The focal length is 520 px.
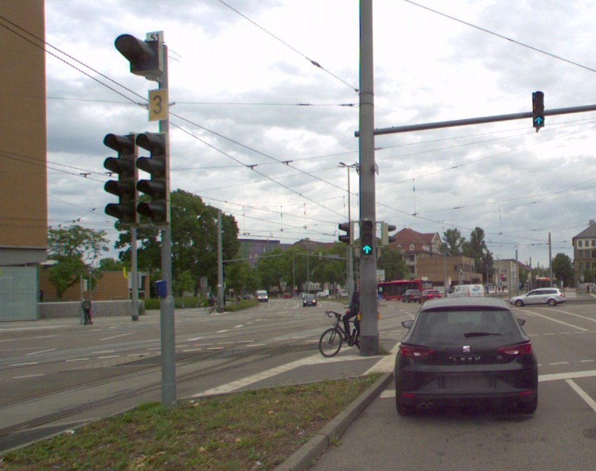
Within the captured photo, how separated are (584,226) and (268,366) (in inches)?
1087

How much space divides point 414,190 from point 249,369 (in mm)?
18182

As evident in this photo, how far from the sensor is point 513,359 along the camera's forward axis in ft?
17.4

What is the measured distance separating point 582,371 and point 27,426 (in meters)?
8.28

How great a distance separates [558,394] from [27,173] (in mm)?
75536

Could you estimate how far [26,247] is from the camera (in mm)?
73192

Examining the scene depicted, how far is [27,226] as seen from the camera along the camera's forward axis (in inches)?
2893

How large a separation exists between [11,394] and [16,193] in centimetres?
6800

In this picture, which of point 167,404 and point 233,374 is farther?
point 233,374

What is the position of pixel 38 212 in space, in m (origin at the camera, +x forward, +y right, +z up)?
(74.15, -27.77, 2.22)

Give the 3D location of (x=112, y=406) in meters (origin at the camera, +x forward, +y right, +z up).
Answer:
(8.59, -2.45, -2.47)

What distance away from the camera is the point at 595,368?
27.8ft

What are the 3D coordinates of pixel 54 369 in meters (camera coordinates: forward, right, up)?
(14.18, -5.16, -3.12)

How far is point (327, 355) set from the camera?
1270 cm

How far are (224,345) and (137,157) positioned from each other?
1208 cm

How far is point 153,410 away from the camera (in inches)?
287

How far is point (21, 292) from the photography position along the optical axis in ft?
161

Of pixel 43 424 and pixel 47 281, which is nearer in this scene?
pixel 43 424

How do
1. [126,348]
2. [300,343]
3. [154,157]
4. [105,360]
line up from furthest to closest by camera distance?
[126,348], [300,343], [105,360], [154,157]

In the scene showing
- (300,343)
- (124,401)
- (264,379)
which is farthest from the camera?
(300,343)

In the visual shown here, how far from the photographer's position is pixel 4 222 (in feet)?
239

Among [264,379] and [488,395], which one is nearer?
[488,395]

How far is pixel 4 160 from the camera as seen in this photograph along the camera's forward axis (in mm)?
73229
